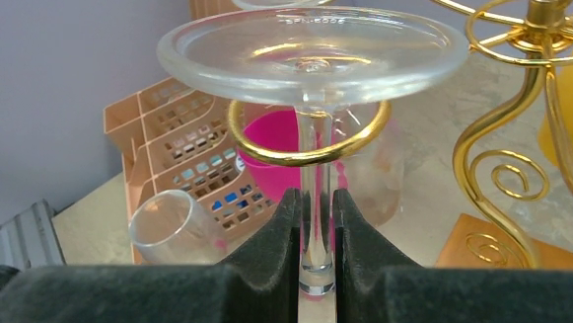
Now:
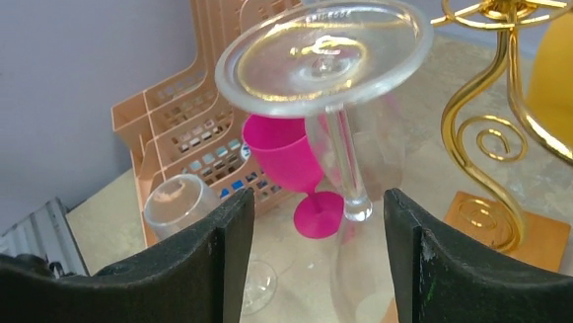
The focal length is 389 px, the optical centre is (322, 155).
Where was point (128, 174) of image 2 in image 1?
[118, 178]
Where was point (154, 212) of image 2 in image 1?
[140, 231]
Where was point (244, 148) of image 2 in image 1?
[239, 159]
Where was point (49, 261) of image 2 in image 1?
[32, 267]
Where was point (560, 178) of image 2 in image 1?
[568, 203]
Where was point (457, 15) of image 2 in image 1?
[482, 44]
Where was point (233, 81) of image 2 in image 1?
moved
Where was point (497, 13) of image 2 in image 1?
[529, 44]
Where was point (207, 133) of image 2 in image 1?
[202, 139]
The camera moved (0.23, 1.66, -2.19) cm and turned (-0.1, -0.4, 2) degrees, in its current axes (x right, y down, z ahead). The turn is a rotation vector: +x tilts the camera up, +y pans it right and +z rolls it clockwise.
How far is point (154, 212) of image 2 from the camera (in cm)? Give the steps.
In image 1: (140, 231)
Lens distortion: small
With the camera's turn undone = (140, 231) rotated by (0.1, 0.4, -2) degrees = (146, 236)
Disparity in y = 236 - 212 = 24 px
Pixels from centre = 236 - 155 = 81 px
Depth = (focal length * move down - pixels from centre * move ahead) / disparity = (389 * 1.66 - 81 * (-2.19)) / 24 = (645.74 - (-177.39)) / 24 = 823.13 / 24 = 34.3 cm
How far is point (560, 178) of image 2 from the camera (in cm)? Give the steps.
In image 1: (568, 203)
Lens distortion: small
With the camera's turn undone = (568, 203) rotated by (0.1, 0.4, -2) degrees = (573, 194)
Disparity in y = 194 - 178 = 16 px
Pixels from centre = 194 - 155 = 39 px
Depth = (focal length * move down - pixels from centre * move ahead) / disparity = (389 * 1.66 - 39 * (-2.19)) / 16 = (645.74 - (-85.41)) / 16 = 731.15 / 16 = 45.7 cm
